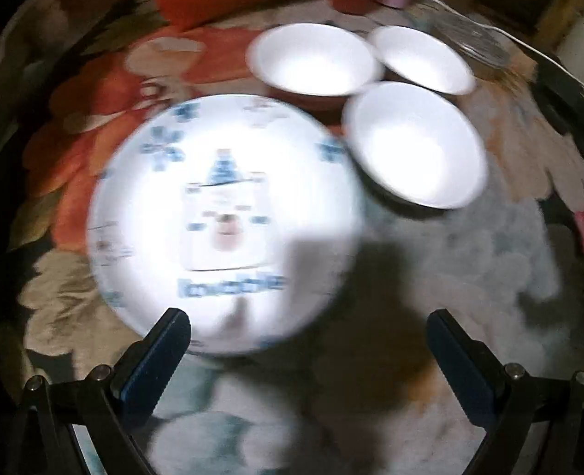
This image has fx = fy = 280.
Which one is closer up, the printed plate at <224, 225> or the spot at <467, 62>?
The printed plate at <224, 225>, by the look of it.

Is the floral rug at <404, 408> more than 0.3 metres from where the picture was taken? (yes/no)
no

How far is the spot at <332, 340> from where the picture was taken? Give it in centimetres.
Approximately 18.6 centimetres.

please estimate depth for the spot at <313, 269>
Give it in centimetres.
Around 18.4 centimetres.

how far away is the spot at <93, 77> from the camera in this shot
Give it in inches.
Depth: 9.9 inches.

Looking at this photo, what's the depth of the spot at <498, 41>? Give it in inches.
Somewhere near 13.4 inches.

